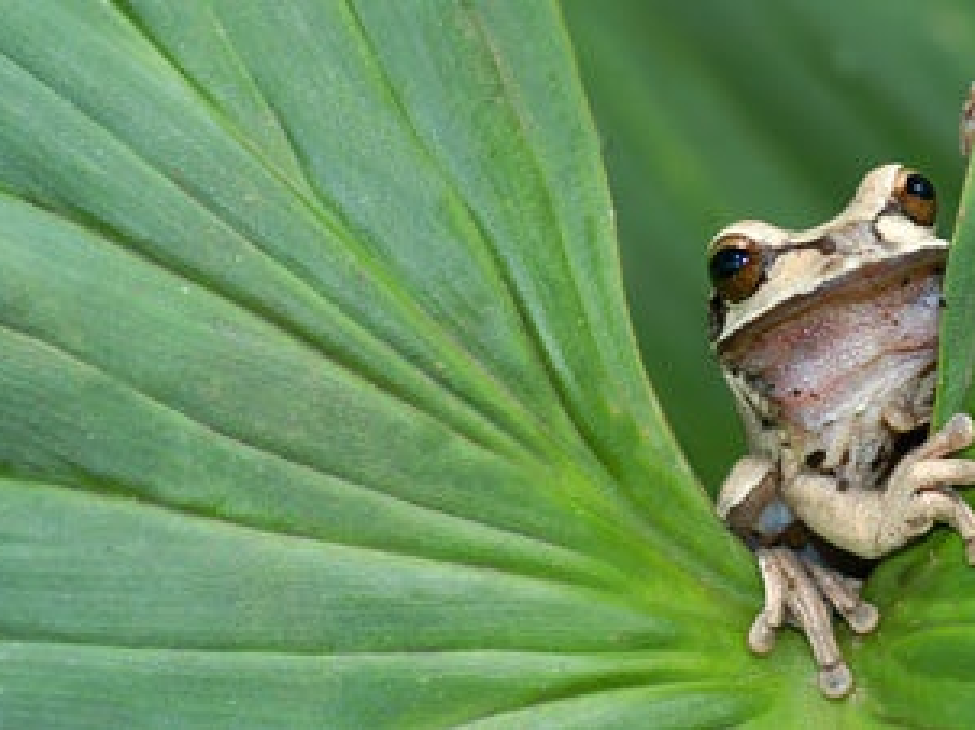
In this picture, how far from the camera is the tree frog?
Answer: ~232 mm
